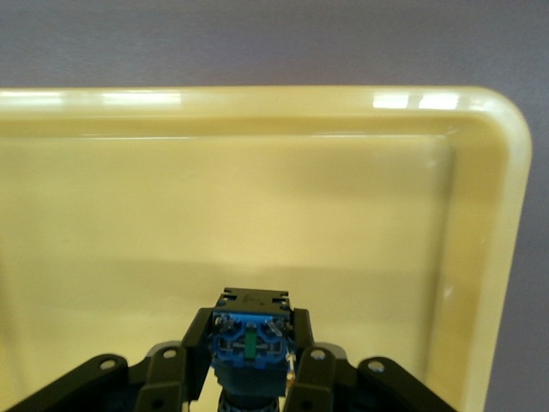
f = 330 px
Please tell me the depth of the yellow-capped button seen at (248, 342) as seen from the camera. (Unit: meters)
It's roughly 0.136 m from the lens.

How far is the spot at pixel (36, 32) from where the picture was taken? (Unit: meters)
Around 0.172 m.

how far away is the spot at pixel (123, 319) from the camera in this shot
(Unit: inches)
About 8.5 in from the camera.

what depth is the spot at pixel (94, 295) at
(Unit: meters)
Roughly 0.210 m from the viewpoint.

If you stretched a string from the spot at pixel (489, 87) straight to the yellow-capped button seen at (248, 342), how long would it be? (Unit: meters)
It comes to 0.189 m.

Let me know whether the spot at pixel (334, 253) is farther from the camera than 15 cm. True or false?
true

